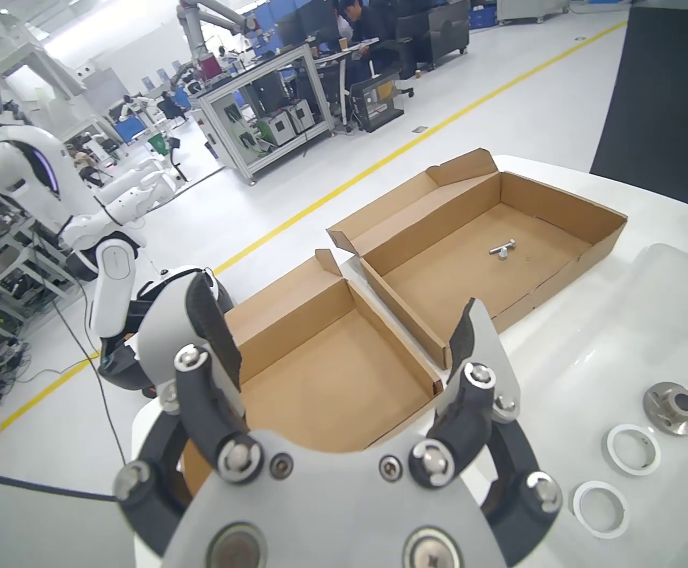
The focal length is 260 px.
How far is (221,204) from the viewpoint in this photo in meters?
2.77

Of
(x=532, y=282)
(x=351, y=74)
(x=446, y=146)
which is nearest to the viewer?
(x=532, y=282)

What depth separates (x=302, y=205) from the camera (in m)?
2.20

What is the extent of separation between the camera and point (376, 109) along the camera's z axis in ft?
8.88

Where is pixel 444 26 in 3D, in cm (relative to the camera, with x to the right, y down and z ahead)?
(142.6, -342.8, 309.9)

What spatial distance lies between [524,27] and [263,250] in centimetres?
559.3

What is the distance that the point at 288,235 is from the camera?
1972 millimetres

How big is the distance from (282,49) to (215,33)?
92.3 centimetres

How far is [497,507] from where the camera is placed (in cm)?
6.3

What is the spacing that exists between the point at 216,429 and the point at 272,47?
12.855ft

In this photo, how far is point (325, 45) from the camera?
2.59 meters

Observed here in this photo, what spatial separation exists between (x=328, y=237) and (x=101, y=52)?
4.74m

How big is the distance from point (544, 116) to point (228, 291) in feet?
9.27

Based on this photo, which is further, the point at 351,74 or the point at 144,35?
the point at 144,35

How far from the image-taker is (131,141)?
402.4 cm

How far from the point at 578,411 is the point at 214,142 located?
3465 millimetres

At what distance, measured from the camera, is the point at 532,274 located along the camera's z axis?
38.2 centimetres

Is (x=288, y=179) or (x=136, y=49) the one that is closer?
(x=288, y=179)

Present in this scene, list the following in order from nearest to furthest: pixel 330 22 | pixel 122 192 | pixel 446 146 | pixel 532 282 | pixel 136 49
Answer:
pixel 532 282
pixel 122 192
pixel 446 146
pixel 330 22
pixel 136 49

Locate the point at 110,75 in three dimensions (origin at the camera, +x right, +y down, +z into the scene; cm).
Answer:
(-333.7, -314.4, 342.5)

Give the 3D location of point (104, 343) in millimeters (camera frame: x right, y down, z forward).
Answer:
(-1179, 287, 1250)

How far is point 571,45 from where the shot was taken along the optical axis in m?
2.70

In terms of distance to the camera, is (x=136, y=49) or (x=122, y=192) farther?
(x=136, y=49)
